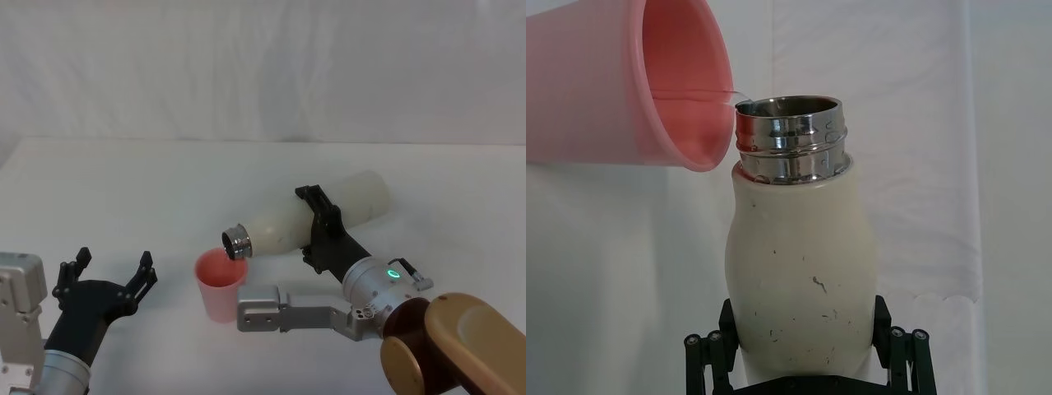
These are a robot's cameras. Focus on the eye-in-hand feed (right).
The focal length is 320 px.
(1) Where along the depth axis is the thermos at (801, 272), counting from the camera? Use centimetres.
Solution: 11.9 centimetres
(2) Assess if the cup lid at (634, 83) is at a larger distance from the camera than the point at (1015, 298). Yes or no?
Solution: no
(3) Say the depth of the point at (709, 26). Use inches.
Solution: 5.2 inches
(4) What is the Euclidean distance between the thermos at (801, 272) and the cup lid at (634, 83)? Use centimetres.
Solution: 8.1 centimetres
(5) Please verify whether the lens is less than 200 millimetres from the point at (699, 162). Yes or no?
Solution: yes
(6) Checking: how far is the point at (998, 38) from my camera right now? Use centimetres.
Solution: 49.4 centimetres
